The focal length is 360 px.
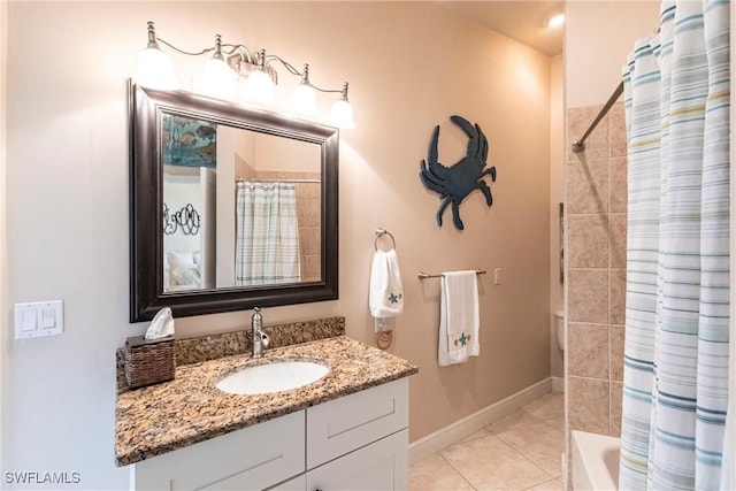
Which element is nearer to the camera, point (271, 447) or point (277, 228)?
point (271, 447)

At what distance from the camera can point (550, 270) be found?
3.10 meters

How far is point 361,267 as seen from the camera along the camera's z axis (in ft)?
6.42

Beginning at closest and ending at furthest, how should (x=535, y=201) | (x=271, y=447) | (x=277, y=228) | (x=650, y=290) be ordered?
(x=650, y=290), (x=271, y=447), (x=277, y=228), (x=535, y=201)

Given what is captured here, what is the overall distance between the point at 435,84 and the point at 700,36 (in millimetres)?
1784

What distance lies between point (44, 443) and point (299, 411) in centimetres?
88

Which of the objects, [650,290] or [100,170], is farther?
[100,170]

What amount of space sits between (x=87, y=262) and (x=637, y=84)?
1.74 meters

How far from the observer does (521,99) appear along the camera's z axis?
111 inches

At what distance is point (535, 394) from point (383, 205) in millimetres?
2187

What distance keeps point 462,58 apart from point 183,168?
1.96 metres

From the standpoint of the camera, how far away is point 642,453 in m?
0.73

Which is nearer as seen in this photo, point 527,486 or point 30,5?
point 30,5

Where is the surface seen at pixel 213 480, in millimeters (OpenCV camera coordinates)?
(-424, 643, 979)

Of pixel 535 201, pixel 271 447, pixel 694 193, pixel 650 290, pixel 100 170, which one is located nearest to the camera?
pixel 694 193

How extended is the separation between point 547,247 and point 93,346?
3.12 meters

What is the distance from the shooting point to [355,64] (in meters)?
1.93

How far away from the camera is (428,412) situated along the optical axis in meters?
2.27

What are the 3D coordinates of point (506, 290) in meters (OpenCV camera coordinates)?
(1.06, 0.34, 2.73)

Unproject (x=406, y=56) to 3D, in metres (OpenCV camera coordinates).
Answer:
(0.23, -1.13, 2.14)

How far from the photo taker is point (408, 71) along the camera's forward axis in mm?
2154

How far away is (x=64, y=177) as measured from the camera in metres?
1.22

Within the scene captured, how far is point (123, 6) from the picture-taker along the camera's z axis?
132 centimetres
